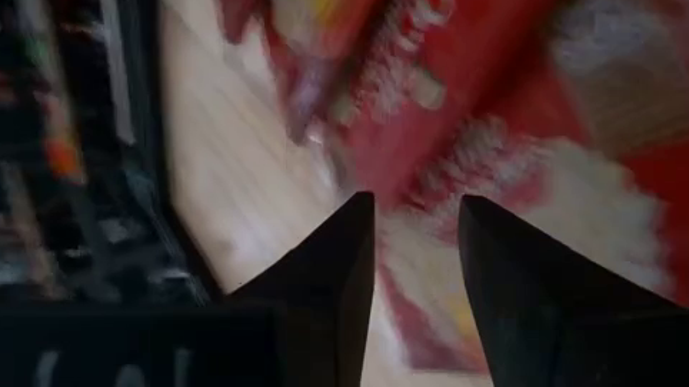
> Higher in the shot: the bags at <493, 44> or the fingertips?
The bags at <493, 44>.
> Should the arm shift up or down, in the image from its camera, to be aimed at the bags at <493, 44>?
Up.
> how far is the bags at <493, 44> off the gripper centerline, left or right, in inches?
0.6 inches right.
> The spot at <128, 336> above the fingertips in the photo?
No.
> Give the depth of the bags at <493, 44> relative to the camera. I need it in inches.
Roughly 4.0 inches.
